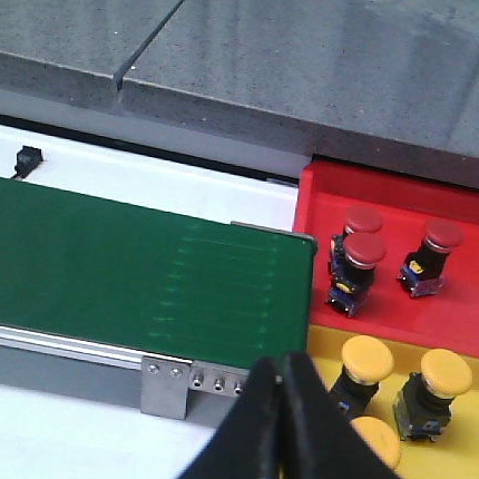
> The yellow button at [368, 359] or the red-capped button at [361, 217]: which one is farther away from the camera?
The red-capped button is the more distant one.
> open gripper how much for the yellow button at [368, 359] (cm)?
Somewhere near 3.6 cm.
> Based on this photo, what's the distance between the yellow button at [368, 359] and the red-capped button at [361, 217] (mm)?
roughly 163 mm
